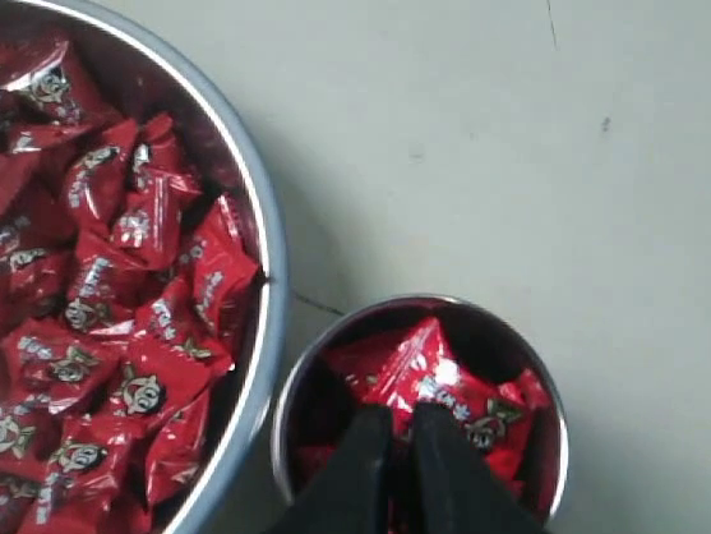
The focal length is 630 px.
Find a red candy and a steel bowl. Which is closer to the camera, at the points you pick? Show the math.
Red candy: at (86, 466), depth ≈ 18.3 cm
Steel bowl: at (146, 77), depth ≈ 22.2 cm
Comparison: 18.3 < 22.2
Answer: red candy
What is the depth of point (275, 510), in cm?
20.7
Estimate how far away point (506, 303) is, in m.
0.238
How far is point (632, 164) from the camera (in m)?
0.264
